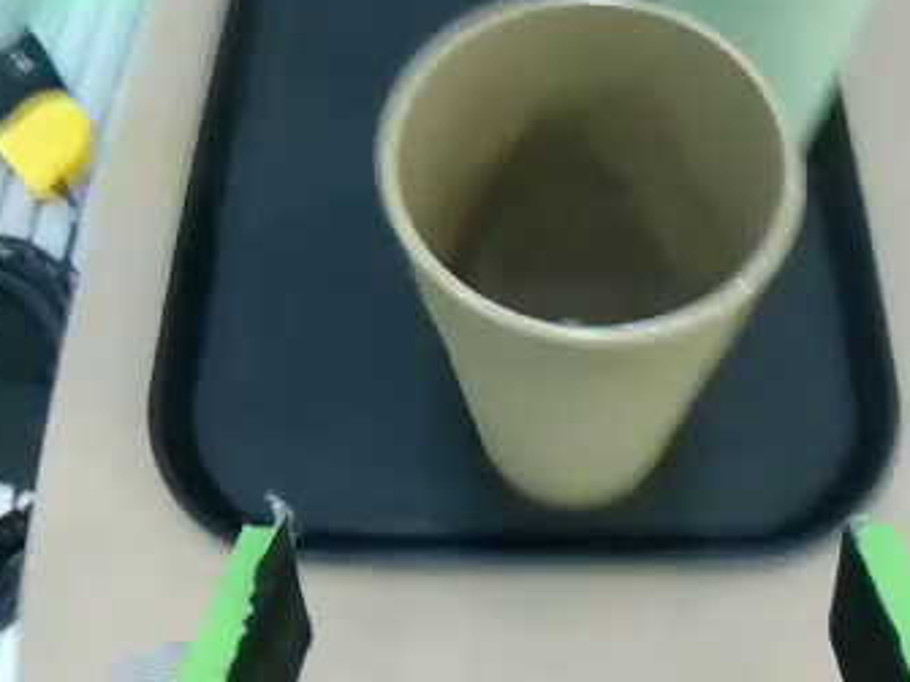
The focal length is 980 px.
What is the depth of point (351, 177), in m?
0.38
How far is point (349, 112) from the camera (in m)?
0.40
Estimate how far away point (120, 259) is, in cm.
36.7
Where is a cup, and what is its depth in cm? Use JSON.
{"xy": [590, 175], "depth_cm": 27.6}
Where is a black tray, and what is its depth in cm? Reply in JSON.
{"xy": [302, 370], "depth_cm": 34.6}
